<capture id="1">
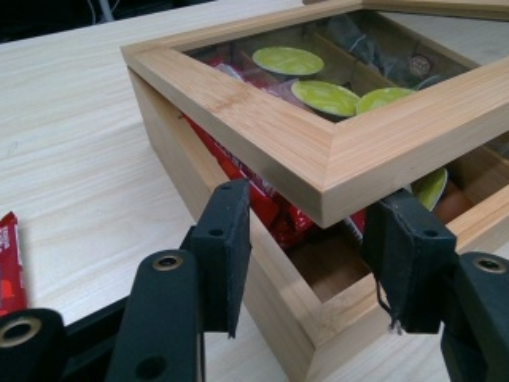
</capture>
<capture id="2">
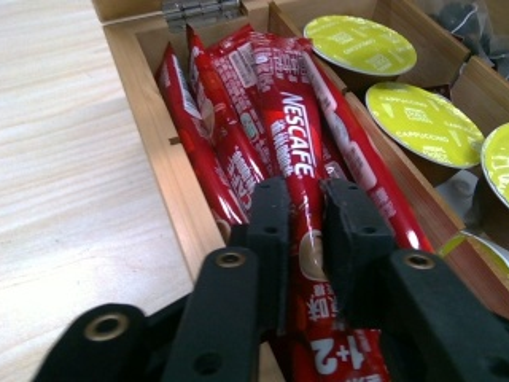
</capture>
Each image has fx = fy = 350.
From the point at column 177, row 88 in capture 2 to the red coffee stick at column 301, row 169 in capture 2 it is 81 mm.
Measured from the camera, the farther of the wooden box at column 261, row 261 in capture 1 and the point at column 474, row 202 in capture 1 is the point at column 474, row 202 in capture 1.
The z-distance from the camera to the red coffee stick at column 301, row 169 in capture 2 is 96 mm.
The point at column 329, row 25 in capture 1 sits 290 mm from the camera.
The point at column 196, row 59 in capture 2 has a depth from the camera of 152 mm.
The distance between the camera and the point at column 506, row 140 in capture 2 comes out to 117 mm.
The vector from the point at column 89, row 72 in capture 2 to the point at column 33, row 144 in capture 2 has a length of 70 mm.
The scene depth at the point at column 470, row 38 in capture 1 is 206 mm.
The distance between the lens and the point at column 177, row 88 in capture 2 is 150 mm.
